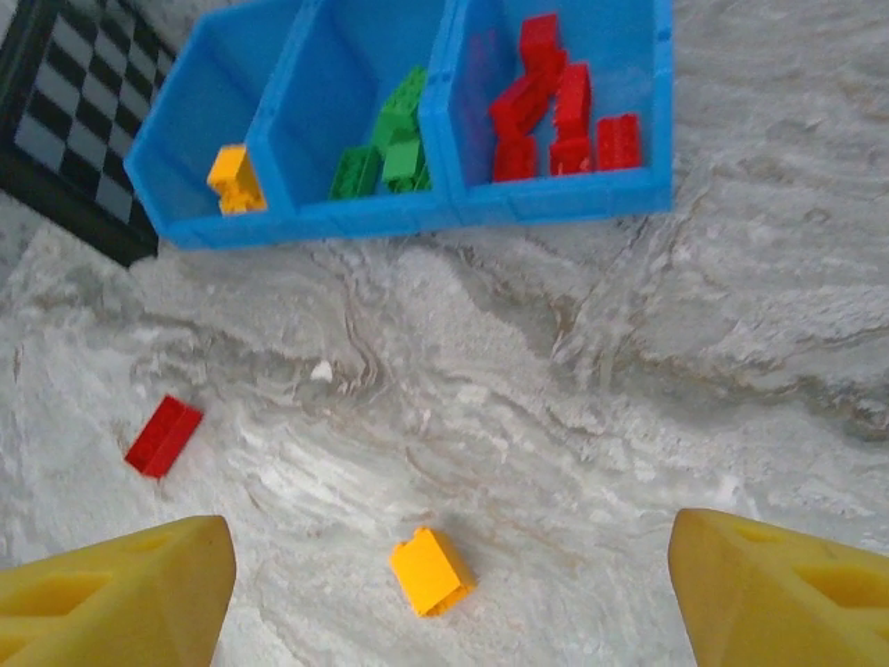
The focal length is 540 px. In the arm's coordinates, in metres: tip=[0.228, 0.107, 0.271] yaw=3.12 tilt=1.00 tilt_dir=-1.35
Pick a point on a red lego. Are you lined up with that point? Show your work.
Red lego: at (161, 441)
Going straight down, the gripper lands at: (612, 605)
Error right in the image ≈ -0.342 m
Error up in the image ≈ 0.132 m
Image right, in the arm's axes = (cos(yaw), sin(yaw)) = (cos(3.12), sin(3.12)) = (-1.000, 0.022)
Image up, in the arm's axes = (-sin(yaw), cos(yaw)) = (-0.022, -1.000)
Move = error right * image right + error up * image up = -0.342 * (-1.000, 0.022) + 0.132 * (-0.022, -1.000) = (0.339, -0.140) m
Target = tip + move = (0.228, 0.107) + (0.339, -0.140) = (0.567, -0.033) m
Distance to move = sqrt(0.339^2 + (-0.140)^2) = 0.367 m
Lined up (within 0.02 m)? 0.367 >= 0.02, so no
